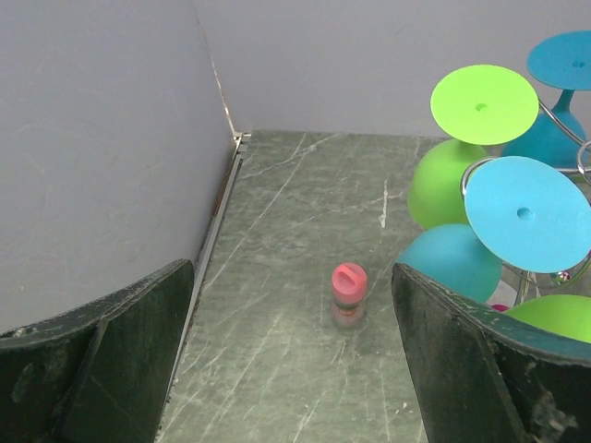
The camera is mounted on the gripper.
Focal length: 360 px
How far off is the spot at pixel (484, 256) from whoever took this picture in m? 0.262 m
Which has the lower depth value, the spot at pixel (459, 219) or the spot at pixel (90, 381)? the spot at pixel (90, 381)
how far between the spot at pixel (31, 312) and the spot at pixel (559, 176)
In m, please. 0.408 m
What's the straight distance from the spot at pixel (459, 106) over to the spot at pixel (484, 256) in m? 0.115 m
